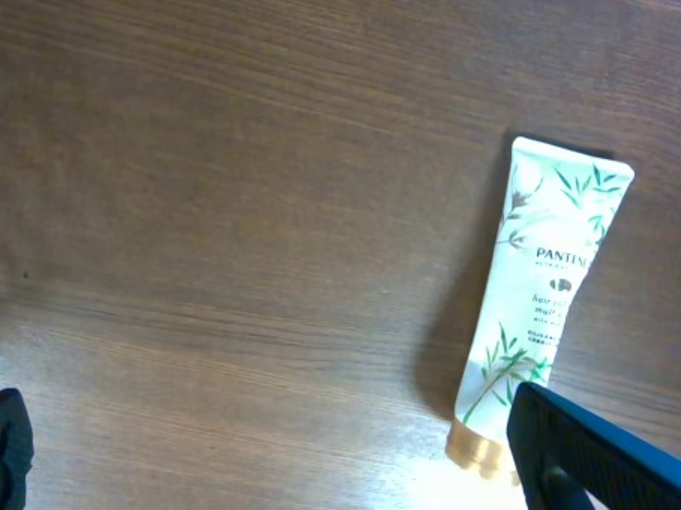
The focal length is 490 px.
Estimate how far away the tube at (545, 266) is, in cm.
30.8
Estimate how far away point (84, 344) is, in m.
0.34
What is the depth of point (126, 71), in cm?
30.2
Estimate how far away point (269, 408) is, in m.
0.35
